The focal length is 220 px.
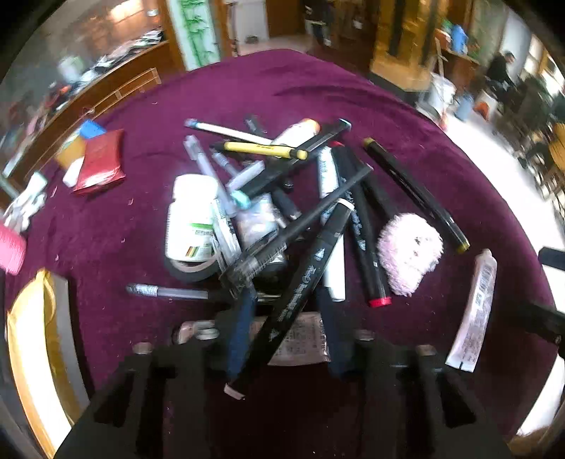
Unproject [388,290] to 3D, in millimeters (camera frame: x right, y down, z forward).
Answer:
(78, 38, 144)

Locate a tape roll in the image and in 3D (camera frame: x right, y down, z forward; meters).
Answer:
[191,270], at (-0.068, 0.023, 0.150)

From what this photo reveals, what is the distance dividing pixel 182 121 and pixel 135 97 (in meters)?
0.293

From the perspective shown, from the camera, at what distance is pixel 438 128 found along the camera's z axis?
0.242 m

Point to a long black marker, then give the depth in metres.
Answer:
(300,293), 0.129 metres

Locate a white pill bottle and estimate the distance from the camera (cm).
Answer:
(192, 219), 14.7 cm

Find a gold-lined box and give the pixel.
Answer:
[31,346]

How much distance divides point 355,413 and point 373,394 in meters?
0.101

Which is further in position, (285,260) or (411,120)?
(411,120)

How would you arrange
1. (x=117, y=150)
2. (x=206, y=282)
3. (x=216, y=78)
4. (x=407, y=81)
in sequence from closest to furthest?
1. (x=206, y=282)
2. (x=117, y=150)
3. (x=216, y=78)
4. (x=407, y=81)

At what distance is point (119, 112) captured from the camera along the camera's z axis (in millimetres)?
344

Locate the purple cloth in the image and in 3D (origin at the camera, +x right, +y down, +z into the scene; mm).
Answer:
(318, 88), at (58, -247, 292)

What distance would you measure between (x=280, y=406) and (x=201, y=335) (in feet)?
0.298

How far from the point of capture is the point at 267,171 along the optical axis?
172 mm

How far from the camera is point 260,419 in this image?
4.46 inches

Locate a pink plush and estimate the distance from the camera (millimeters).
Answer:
(410,252), 140 millimeters

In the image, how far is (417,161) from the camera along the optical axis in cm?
21.0

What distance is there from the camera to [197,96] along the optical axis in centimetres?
31.5

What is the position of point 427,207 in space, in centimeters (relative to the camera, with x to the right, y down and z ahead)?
(14.2, -3.1, 17.9)

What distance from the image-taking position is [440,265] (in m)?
0.155

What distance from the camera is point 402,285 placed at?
0.139 meters

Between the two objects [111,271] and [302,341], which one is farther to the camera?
[111,271]
